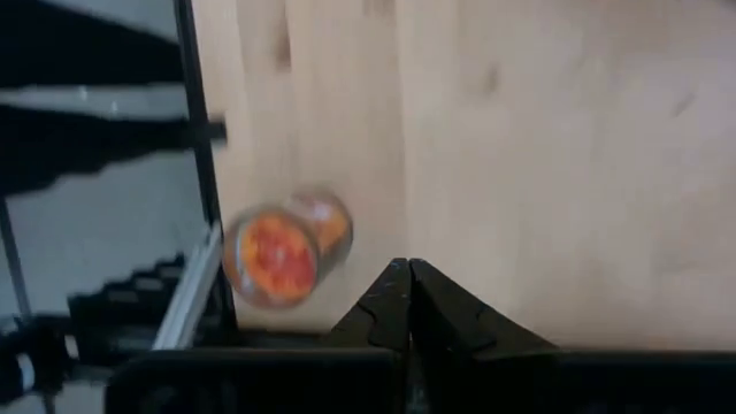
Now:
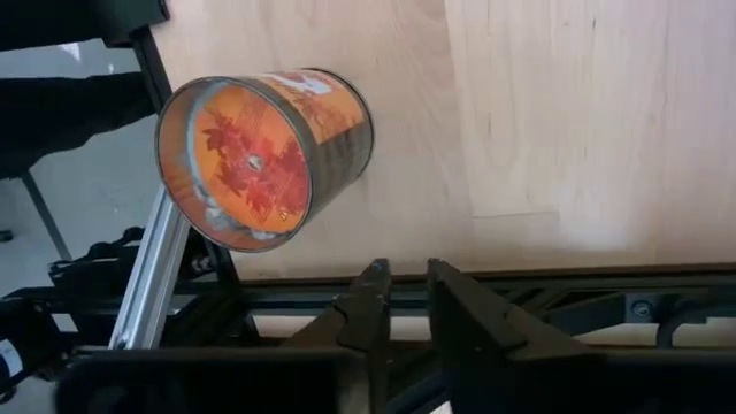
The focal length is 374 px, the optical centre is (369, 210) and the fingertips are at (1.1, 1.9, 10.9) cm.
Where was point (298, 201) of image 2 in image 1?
[304, 281]
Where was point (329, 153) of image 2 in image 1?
[326, 254]
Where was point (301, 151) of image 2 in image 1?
[313, 255]
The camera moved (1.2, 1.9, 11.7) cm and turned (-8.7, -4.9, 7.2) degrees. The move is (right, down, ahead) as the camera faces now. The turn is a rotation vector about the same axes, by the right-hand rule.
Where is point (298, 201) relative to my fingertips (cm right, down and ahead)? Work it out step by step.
Match in image 1: (304, 281)
Lens distortion: small
Corrected for the turn = (304, 281) rotated by (8.7, 4.9, -7.2) degrees = (343, 228)
Parallax in x = 343 − 298 = 45 px
Pixels from centre = 343 − 369 = -26 px
Depth = (focal length × move right − pixels from centre × move ahead) ÷ parallax = (374 × 1.2 − (-26) × 11.7) ÷ 45 = (448.8 − (-304.2)) ÷ 45 = 753 ÷ 45 = 16.7 cm
Right of the camera = (x − centre x) × depth ÷ focal length = (298 − 369) × 16.7 ÷ 374 = -3.2 cm
Down from the camera = (y − centre y) × depth ÷ focal length = (201 − 210) × 16.7 ÷ 374 = -0.4 cm
From the fingertips = (right, down, depth) − fingertips = (-3.2, -0.4, 16.7) − (1.1, 1.9, 10.9) = (-4.3, -2.3, 5.8) cm
Between the fingers? no
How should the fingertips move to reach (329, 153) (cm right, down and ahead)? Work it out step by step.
Match in image 1: (326, 254)
Lens distortion: small
Corrected for the turn = (326, 254) rotated by (8.7, 4.9, -7.2) degrees = (361, 200)
Parallax in y = 200 − 153 = 47 px
Pixels from centre = 200 − 210 = -10 px
Depth = (focal length × move down − pixels from centre × move ahead) ÷ parallax = (374 × 1.9 − (-10) × 11.7) ÷ 47 = (710.6 − (-117)) ÷ 47 = 827.6 ÷ 47 = 17.6 cm
Right of the camera = (x − centre x) × depth ÷ focal length = (329 − 369) × 17.6 ÷ 374 = -1.9 cm
Down from the camera = (y − centre y) × depth ÷ focal length = (153 − 210) × 17.6 ÷ 374 = -2.7 cm
From the fingertips = (right, down, depth) − fingertips = (-1.9, -2.7, 17.6) − (1.1, 1.9, 10.9) = (-3.0, -4.6, 6.7) cm
Between the fingers? no
